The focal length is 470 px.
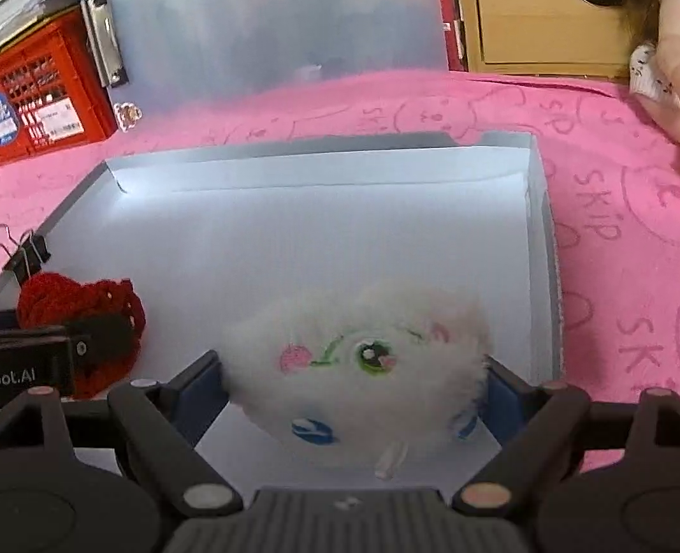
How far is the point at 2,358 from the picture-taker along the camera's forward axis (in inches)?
4.64

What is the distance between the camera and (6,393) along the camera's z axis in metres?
0.118

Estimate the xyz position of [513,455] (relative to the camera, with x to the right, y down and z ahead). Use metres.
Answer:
(0.027, 0.028, 0.068)

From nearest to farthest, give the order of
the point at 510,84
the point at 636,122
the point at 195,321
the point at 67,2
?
the point at 195,321 < the point at 636,122 < the point at 510,84 < the point at 67,2

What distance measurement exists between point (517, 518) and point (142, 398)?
0.232ft

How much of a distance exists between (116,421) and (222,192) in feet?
0.756

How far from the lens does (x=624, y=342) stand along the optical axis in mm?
168

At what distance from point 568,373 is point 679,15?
0.244 meters

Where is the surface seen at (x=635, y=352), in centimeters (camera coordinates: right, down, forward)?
(11.8, 3.2, 16.3)

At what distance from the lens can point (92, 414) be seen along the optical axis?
0.081 meters

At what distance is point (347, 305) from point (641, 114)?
27.4cm

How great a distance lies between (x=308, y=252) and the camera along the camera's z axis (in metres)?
0.239

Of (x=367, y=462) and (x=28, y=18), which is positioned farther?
(x=28, y=18)

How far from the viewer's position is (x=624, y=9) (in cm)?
27.9

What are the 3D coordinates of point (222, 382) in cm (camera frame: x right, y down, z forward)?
(-3.2, 2.9, 12.6)

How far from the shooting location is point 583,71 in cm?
32.4

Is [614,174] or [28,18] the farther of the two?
[28,18]

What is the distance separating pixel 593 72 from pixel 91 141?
49.3 centimetres

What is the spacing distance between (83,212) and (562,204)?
12.00 inches

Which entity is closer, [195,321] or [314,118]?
[195,321]

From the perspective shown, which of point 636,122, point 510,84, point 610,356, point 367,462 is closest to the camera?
point 367,462

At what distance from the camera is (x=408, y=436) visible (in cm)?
12.0

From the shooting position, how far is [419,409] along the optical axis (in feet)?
0.387
